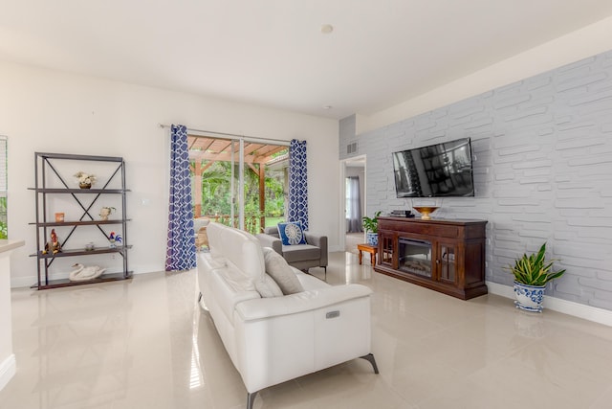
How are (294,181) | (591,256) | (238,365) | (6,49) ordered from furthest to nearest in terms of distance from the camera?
(294,181)
(6,49)
(591,256)
(238,365)

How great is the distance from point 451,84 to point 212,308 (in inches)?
180

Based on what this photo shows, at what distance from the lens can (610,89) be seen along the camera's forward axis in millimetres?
2562

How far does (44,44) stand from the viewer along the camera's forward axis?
10.7 feet

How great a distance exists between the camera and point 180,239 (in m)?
4.57

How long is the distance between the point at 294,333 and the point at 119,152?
4.28 metres

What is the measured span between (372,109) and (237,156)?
2893mm

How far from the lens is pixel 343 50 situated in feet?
11.0

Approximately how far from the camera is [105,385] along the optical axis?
1.75 metres

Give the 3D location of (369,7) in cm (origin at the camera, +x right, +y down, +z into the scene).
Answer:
(61, -190, 261)

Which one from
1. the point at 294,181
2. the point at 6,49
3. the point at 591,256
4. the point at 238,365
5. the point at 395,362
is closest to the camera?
the point at 238,365

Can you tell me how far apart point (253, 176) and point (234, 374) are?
410 cm

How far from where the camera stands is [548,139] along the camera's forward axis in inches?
117

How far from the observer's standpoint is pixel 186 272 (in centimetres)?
448

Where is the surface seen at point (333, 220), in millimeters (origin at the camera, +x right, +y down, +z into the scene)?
(628, 374, 6254)

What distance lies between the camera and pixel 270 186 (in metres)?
5.77

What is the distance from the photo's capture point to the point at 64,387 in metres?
1.73

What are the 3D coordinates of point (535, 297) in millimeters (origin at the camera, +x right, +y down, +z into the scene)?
(2390, 968, 2834)

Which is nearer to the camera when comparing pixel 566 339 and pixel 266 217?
pixel 566 339

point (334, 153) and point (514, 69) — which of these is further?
point (334, 153)

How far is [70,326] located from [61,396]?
1197 mm

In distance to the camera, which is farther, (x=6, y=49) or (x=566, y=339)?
(x=6, y=49)

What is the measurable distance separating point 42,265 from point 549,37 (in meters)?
7.17
